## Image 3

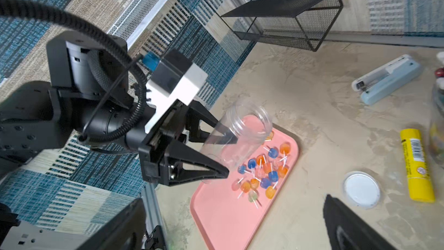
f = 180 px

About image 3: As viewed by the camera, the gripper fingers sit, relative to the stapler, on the left.
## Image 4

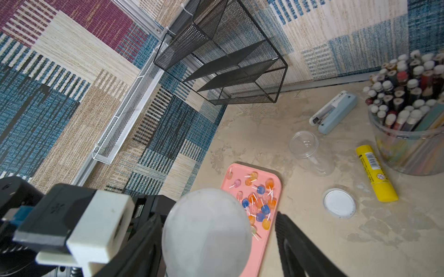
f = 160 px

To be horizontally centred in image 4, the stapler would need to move left.
